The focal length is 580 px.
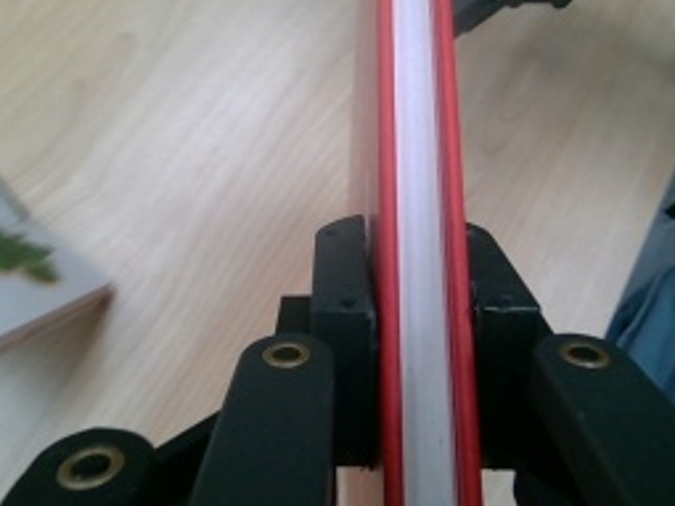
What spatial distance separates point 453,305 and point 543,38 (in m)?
0.398

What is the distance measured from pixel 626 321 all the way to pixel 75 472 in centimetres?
41.2

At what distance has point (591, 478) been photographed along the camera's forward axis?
0.058 metres

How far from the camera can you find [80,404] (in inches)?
11.38

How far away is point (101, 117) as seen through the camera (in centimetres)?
32.9

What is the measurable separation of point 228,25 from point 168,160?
0.099 meters

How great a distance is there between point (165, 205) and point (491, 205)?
0.665 ft

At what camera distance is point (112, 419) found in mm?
290

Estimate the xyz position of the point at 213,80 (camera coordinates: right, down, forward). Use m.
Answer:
(-0.076, -0.105, 0.350)

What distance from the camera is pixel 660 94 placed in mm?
430

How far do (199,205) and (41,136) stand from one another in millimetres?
94

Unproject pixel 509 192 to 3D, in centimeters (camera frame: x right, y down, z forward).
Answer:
(11.4, -4.0, 37.9)

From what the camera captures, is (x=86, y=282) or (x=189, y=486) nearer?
(x=189, y=486)

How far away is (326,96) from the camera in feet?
1.198

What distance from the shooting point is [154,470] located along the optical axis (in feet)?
0.204

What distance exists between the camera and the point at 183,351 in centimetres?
30.7

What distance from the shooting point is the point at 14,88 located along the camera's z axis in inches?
12.65

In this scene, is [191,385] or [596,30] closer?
[191,385]

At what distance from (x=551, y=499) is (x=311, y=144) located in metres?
0.302

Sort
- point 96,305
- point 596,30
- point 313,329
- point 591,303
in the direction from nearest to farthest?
1. point 313,329
2. point 96,305
3. point 591,303
4. point 596,30

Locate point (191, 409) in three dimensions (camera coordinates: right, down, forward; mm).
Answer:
(-76, 82, 301)

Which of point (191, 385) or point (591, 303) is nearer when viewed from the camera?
point (191, 385)

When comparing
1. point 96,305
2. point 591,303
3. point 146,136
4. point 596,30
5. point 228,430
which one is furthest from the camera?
point 596,30
